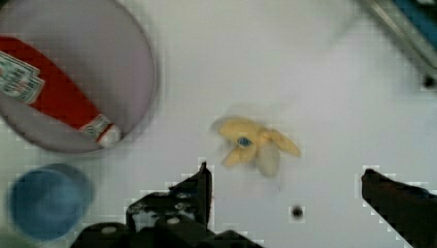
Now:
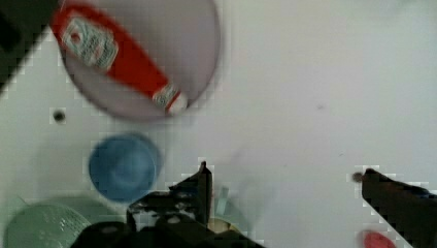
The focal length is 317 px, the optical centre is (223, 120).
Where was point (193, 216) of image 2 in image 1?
on the gripper
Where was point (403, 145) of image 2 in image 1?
out of view
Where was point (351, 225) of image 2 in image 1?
hidden
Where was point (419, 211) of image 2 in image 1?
on the gripper
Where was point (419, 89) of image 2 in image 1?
out of view
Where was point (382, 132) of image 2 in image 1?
out of view
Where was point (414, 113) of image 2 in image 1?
out of view
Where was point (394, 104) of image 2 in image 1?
out of view
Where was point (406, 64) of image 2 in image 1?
out of view
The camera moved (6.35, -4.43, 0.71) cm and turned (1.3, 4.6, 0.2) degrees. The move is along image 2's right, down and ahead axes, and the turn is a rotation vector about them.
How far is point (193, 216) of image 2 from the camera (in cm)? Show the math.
Match in image 1: it moves with the camera, so can't triangulate
Depth ≈ 10.9 cm
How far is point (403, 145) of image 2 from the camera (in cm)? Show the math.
Match in image 1: out of view, so can't triangulate
Depth ≈ 51.4 cm
